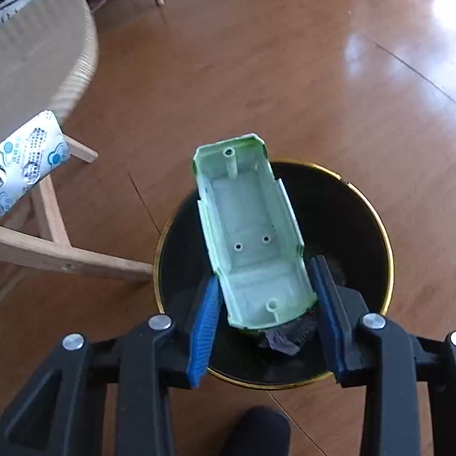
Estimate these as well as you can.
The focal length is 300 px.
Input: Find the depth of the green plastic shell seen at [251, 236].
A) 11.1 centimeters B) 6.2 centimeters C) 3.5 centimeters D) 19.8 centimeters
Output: A)
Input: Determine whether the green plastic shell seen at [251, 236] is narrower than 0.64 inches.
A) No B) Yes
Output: A)
